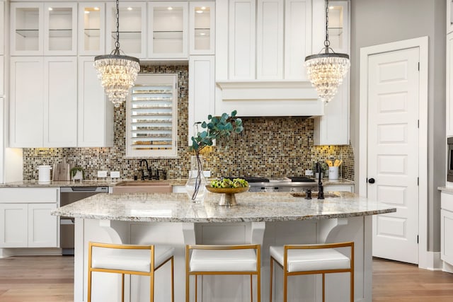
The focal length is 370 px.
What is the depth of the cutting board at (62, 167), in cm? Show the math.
Edges: (64, 157), (64, 181)
Actual size ≈ 32.3 cm
Size in pixels = 181 - 157 = 24 px
Depth = focal length × actual size / size in pixels = 370 × 32.3 / 24 = 498.0 cm
